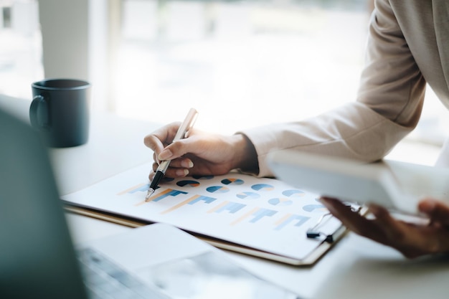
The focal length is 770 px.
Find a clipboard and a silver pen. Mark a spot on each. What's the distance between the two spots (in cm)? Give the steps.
Clipboard: pixel (216, 211), depth ≈ 88.7 cm
Silver pen: pixel (166, 163), depth ≈ 96.4 cm
Difference across the image ≈ 8.4 cm
Depth difference = 96.4 - 88.7 = 7.7 cm
Total distance = √(difference across the image² + depth difference²) = √(8.4² + 7.7²) = 11.4 cm
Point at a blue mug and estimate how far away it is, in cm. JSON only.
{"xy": [61, 111], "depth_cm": 108.9}
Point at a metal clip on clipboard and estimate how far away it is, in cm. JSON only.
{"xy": [315, 227], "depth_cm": 84.8}
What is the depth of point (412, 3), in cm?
108.9
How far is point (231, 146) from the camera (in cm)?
101.9
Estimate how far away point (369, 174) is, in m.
0.69
